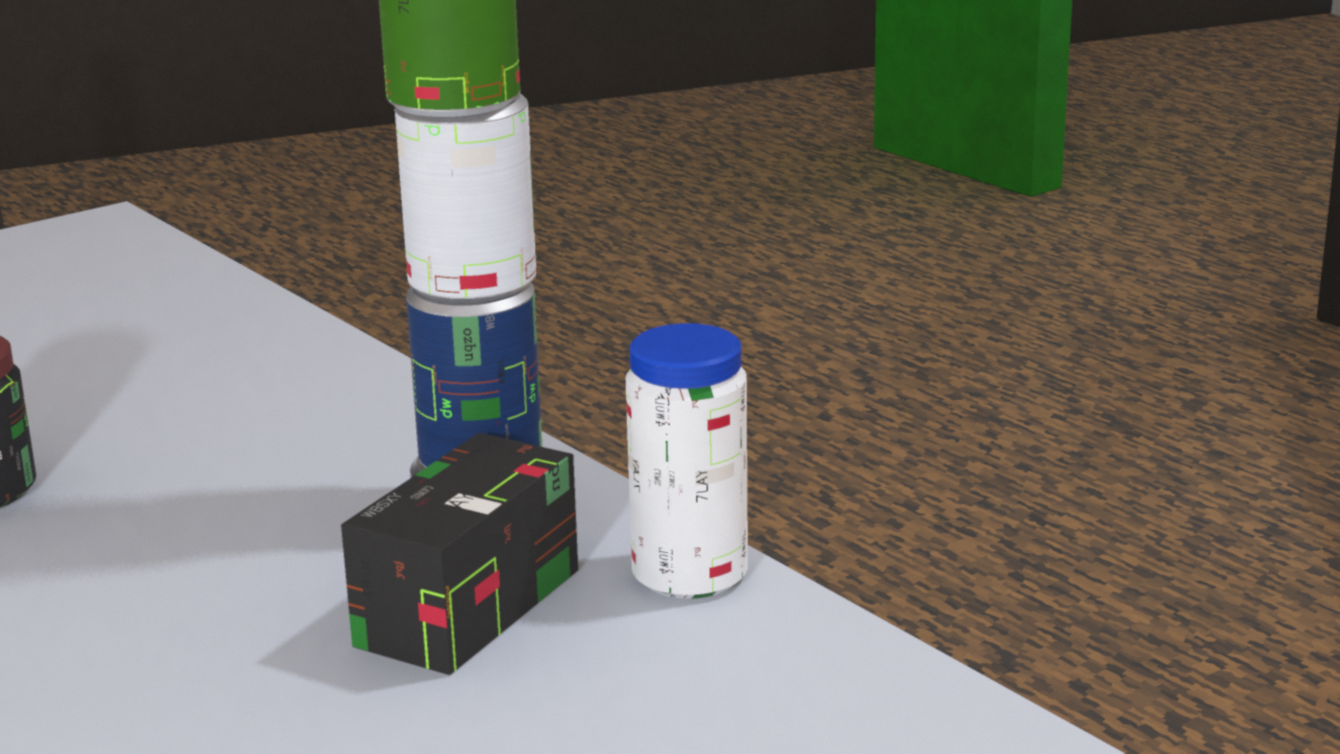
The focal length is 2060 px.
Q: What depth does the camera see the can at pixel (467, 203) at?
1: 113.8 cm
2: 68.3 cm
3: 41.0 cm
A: 1
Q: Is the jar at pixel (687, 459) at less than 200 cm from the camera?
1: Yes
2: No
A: 1
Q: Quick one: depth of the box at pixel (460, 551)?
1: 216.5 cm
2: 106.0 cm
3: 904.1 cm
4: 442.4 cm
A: 2
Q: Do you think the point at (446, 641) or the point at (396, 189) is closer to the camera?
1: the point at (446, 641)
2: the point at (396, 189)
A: 1
